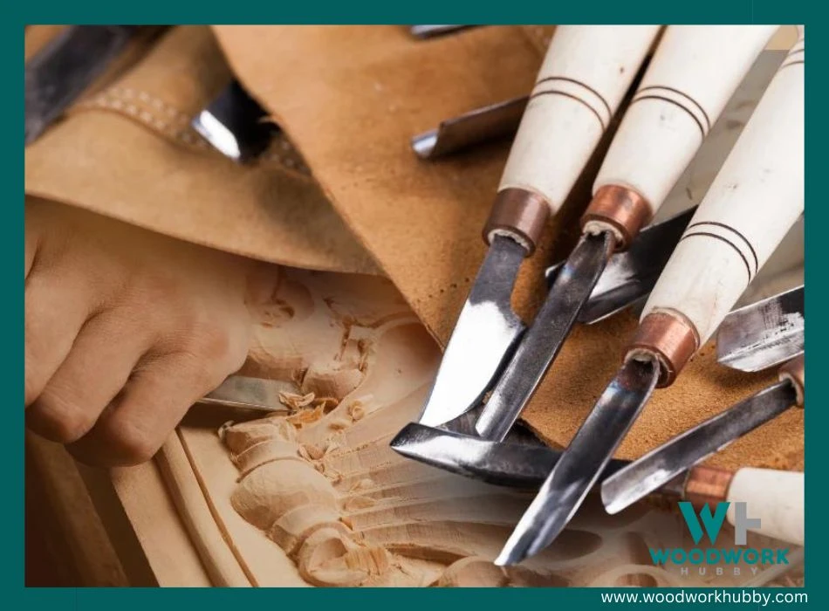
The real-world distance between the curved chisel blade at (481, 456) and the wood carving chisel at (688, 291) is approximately 87mm.
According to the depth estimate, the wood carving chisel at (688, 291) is 556mm from the camera.
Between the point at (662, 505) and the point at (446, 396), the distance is 79mm.
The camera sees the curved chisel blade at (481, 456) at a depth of 544mm.
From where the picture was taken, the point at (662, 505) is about 549mm away.
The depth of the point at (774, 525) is 538mm.
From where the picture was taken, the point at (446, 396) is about 563mm away.
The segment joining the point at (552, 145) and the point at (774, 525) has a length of 155mm.
